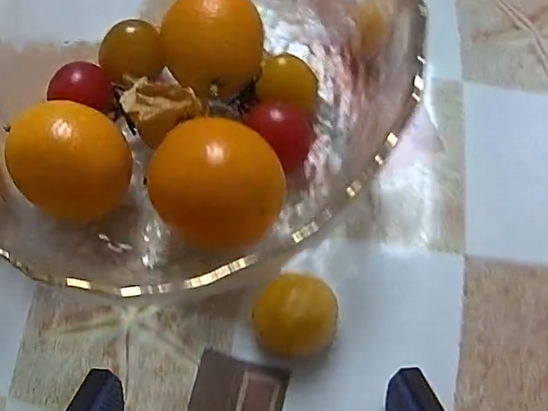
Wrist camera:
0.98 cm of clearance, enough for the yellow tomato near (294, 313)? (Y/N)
N
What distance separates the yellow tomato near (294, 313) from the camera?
Approximately 12 cm.
